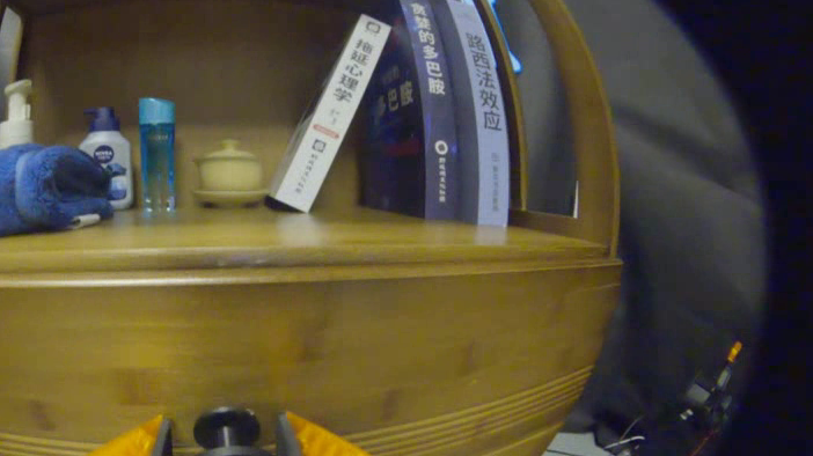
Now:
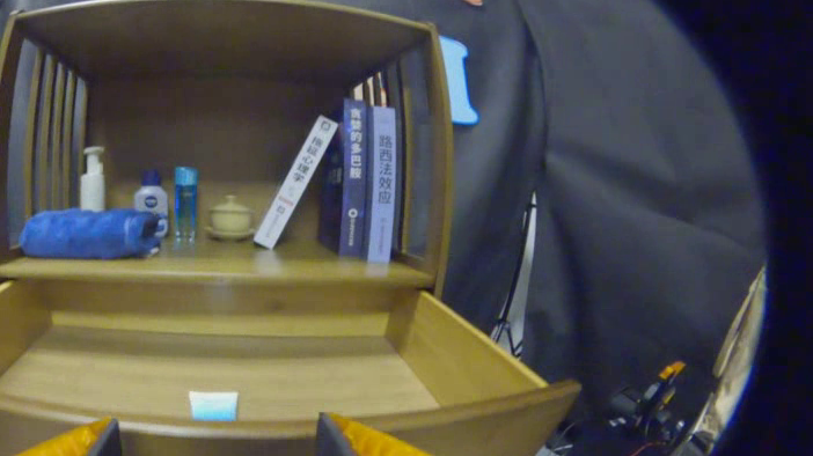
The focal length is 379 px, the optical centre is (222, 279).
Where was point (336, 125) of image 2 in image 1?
[389, 27]
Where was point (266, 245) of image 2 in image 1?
[297, 206]
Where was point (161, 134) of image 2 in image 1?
[122, 69]
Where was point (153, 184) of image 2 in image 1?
[108, 129]
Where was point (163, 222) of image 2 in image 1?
[124, 184]
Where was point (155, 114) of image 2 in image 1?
[114, 44]
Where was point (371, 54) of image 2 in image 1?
out of view
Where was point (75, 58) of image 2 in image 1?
out of view
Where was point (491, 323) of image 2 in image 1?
hidden
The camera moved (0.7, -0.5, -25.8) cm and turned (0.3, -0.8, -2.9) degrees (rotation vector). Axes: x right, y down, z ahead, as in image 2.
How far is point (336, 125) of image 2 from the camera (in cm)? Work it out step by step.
In image 1: (389, 27)
Lens distortion: too large to triangulate
Depth ≈ 52.8 cm
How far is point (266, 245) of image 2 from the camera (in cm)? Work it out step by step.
In image 1: (297, 206)
Lens distortion: too large to triangulate
Depth ≈ 58.4 cm
